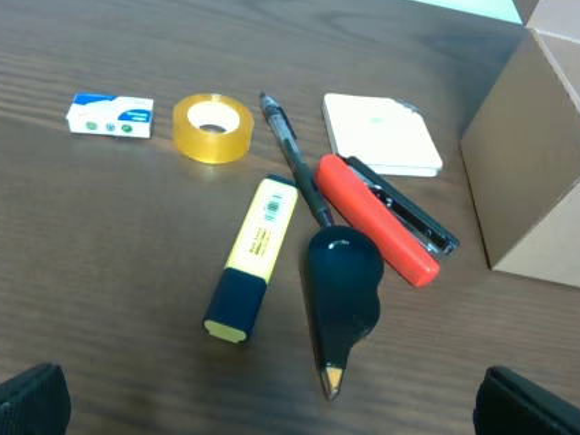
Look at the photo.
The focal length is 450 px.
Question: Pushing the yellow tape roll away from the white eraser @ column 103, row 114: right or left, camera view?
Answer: Right.

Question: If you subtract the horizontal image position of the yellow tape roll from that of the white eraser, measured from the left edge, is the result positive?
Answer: No.

